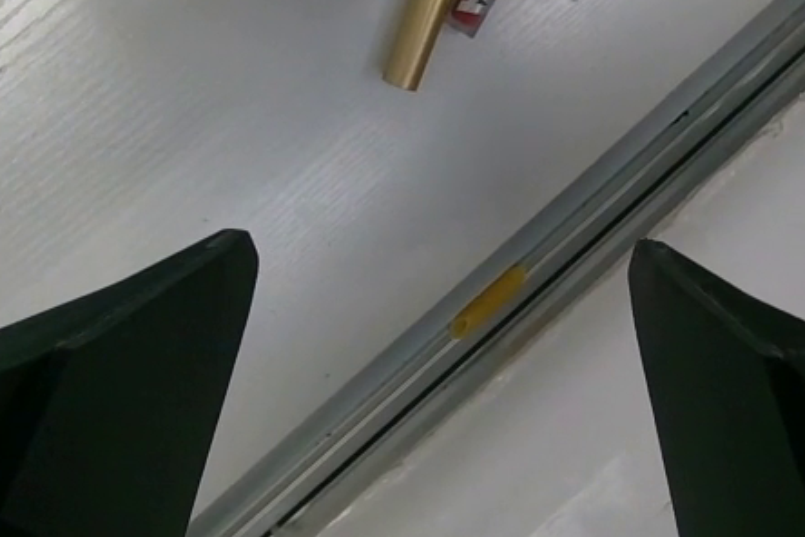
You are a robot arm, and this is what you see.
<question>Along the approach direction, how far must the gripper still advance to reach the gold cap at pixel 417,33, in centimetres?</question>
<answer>About 10.2 cm</answer>
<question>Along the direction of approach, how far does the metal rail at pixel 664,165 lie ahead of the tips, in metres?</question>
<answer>About 0.113 m</answer>
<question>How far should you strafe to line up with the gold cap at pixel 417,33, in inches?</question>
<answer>Left: 0.4 in</answer>
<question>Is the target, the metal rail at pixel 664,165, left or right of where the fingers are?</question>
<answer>Right</answer>
